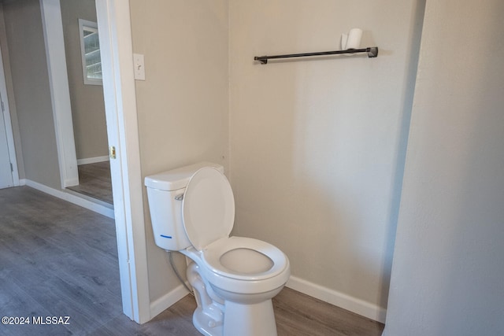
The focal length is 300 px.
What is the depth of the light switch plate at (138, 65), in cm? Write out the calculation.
Edge pixels: (138, 53), (139, 80)
Actual span ≈ 12.6 cm
Span in the image = √((139 − 138)² + (80 − 53)²) = 27 px
Depth = focal length × actual span ÷ span in the image = 300 × 12.6 ÷ 27 = 140.0 cm
